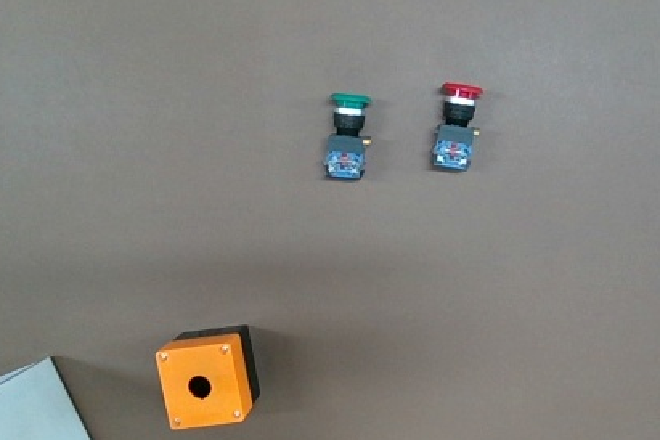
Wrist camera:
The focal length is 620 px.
Tell me the distance from the camera to the orange box near (204, 366). No need to be exact. Answer: 58 centimeters
Can you estimate how wide the orange box near (204, 366) actually is? No need to be exact. Answer: 8 centimeters
